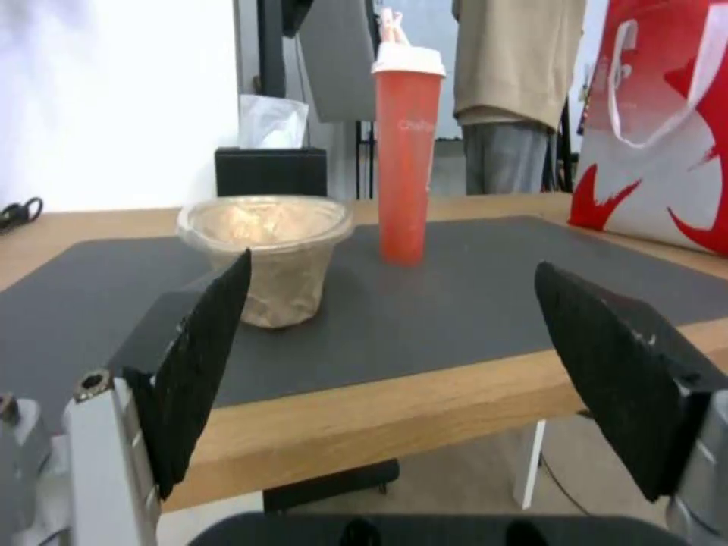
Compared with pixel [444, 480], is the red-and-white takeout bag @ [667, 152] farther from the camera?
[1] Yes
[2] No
2
